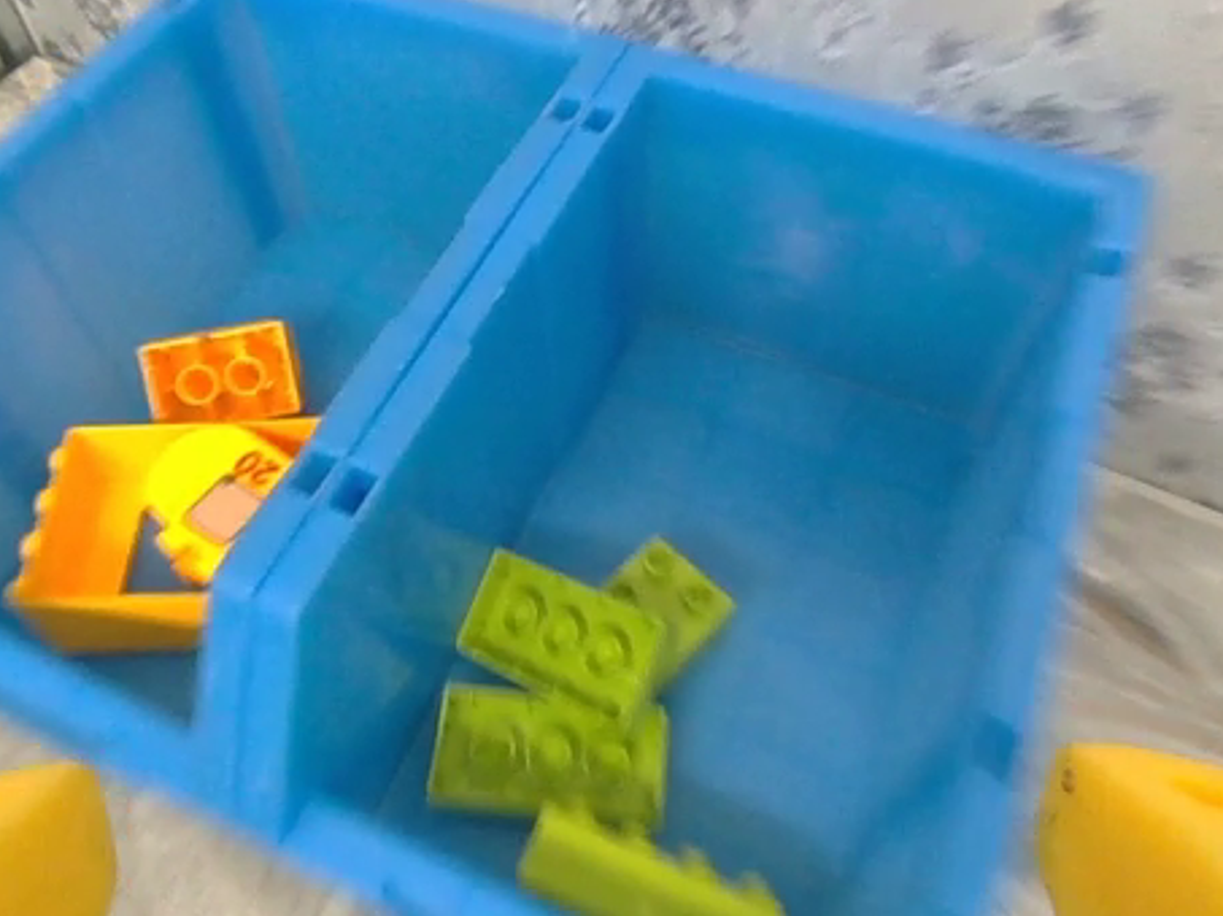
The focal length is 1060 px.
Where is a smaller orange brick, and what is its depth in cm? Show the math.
Location: (230, 374)
Endpoints: (146, 388), (298, 365)
Apparent size = √((298 - 146)² + (388 - 365)²) = 154 px
Physical size ≈ 5.1 cm
Distance from the camera = focal length · physical size / apparent size = 1060 · 5.1 / 154 = 35.1 cm
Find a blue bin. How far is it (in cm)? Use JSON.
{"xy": [608, 293], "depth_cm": 34.4}
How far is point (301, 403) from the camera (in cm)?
36.2
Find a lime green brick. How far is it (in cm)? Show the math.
Location: (544, 630)
Endpoints: (473, 600), (654, 678)
Apparent size = √((654 - 473)² + (678 - 600)²) = 197 px
Physical size ≈ 5.8 cm
Distance from the camera = focal length · physical size / apparent size = 1060 · 5.8 / 197 = 31.2 cm
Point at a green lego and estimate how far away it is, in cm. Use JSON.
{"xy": [670, 903], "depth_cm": 25.1}
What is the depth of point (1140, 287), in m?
0.316
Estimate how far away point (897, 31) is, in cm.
29.7
